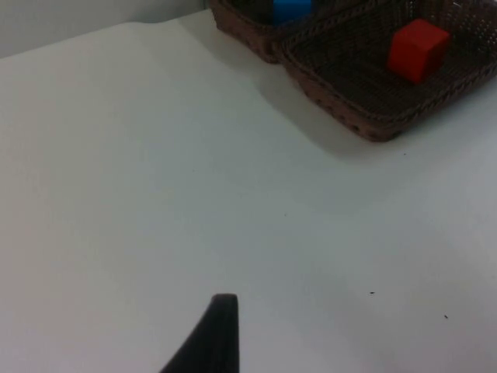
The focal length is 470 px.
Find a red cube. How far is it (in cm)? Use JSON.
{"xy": [418, 49], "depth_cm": 56.1}
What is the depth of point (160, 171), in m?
0.53
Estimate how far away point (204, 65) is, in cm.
65.2
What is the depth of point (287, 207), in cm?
49.3
